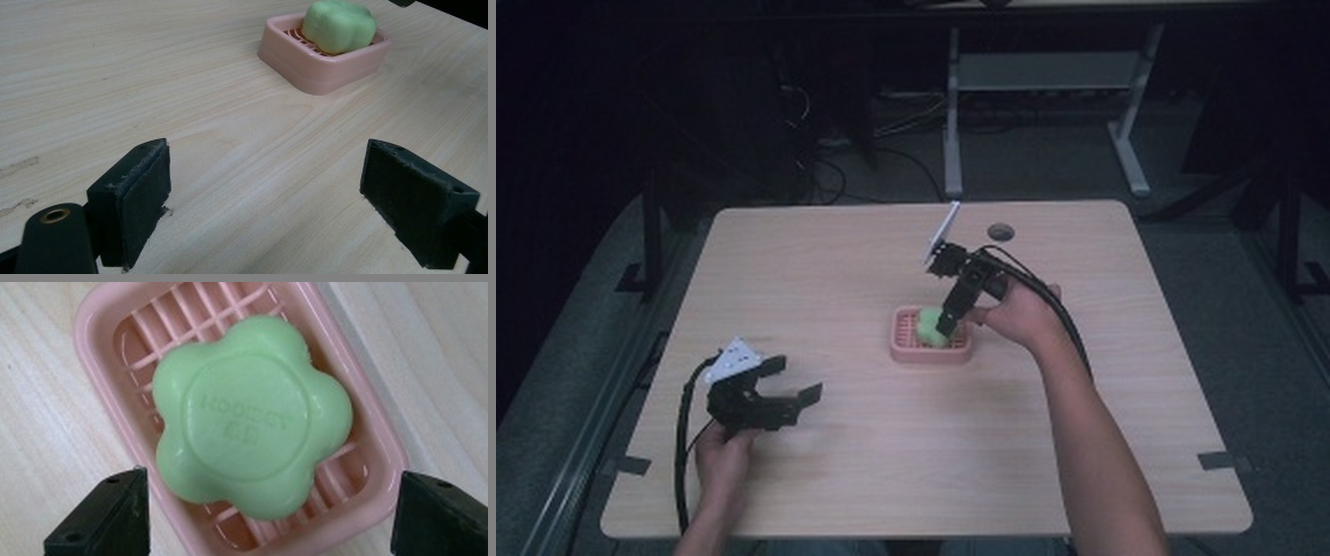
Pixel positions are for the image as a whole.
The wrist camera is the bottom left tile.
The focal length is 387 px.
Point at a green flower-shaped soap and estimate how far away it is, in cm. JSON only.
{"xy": [254, 418], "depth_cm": 11.6}
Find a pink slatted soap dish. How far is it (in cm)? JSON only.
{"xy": [105, 312], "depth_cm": 13.9}
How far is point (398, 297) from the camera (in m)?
0.16
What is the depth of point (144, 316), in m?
0.15
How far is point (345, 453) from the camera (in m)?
0.15
